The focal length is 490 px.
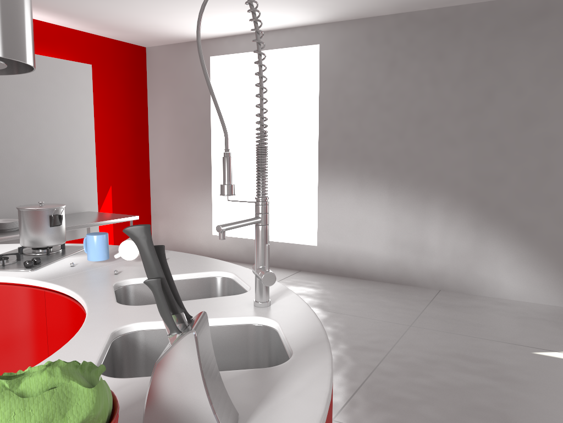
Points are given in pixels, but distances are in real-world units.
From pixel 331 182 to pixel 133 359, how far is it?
4.01 meters

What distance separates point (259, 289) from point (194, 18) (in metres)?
4.08

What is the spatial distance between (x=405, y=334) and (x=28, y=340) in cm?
260

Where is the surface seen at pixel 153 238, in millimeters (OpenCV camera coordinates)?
(-1684, 351, 6422)

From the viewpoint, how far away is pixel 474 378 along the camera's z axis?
2.86 metres

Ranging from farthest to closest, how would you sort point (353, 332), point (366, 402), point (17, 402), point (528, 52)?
point (528, 52) → point (353, 332) → point (366, 402) → point (17, 402)

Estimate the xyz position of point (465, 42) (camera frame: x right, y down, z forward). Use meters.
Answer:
(1.63, -1.50, 4.33)

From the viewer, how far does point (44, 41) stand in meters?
4.93

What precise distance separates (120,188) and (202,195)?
1.00 meters

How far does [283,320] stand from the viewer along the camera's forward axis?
4.19 ft

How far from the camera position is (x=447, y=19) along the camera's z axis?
4380mm

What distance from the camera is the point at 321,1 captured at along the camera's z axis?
422 centimetres

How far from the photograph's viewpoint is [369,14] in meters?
4.61

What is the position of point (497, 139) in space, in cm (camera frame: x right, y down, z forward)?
(190, -64, 429)

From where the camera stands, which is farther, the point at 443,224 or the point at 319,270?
the point at 319,270

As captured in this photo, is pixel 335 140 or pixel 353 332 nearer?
pixel 353 332

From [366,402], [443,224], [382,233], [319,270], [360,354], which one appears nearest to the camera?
[366,402]

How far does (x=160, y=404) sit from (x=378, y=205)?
14.2 ft

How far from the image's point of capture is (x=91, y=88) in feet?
16.7

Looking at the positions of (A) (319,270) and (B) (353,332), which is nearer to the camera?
(B) (353,332)

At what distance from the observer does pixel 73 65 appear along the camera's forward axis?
16.1 feet

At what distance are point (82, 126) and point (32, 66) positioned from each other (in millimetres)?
3147

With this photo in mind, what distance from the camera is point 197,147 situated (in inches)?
233
